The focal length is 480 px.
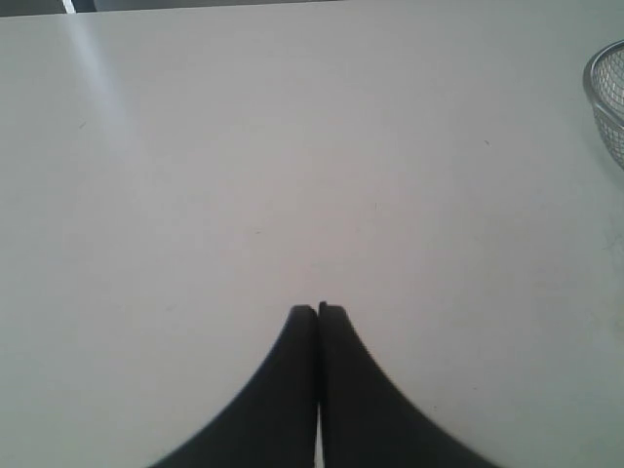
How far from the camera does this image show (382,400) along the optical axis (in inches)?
3.00

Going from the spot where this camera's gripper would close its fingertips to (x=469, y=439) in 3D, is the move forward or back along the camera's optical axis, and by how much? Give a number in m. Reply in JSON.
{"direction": "forward", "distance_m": 0.100}

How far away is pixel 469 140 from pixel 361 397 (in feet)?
1.163

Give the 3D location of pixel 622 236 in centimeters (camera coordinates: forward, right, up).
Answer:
(31.1, 20.0, -1.6)

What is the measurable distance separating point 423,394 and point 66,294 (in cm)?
21.3

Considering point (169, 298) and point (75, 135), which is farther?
point (75, 135)

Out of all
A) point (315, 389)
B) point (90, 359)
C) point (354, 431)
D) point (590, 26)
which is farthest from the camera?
point (590, 26)

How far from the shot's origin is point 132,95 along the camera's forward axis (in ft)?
1.569

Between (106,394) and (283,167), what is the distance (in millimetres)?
204

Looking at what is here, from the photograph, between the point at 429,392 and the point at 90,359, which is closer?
the point at 429,392

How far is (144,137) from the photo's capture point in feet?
1.379

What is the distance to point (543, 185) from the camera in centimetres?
35.1

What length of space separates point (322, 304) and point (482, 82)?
1.001ft

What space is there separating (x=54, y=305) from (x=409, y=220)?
0.229 m

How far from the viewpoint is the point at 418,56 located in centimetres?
51.4

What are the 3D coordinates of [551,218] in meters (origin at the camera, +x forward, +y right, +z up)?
(0.326, 0.162, -0.004)

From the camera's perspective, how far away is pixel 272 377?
0.083m

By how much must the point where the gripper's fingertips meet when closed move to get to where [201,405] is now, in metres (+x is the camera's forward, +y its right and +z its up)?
(0.117, -0.055, -0.063)

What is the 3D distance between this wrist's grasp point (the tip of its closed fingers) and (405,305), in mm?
167

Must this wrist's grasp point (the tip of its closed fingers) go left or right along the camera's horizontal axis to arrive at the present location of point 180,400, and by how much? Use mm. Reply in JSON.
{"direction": "left", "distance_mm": 66}

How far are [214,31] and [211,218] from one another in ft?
1.103

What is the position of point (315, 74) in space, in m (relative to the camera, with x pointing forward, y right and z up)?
(0.495, 0.005, 0.142)

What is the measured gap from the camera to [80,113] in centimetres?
45.6

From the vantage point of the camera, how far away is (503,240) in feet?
1.025

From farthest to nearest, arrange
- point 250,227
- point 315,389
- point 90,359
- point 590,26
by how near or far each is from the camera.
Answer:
point 590,26 → point 250,227 → point 90,359 → point 315,389

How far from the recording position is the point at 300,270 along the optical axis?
0.983 feet

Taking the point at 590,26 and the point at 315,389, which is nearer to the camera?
the point at 315,389
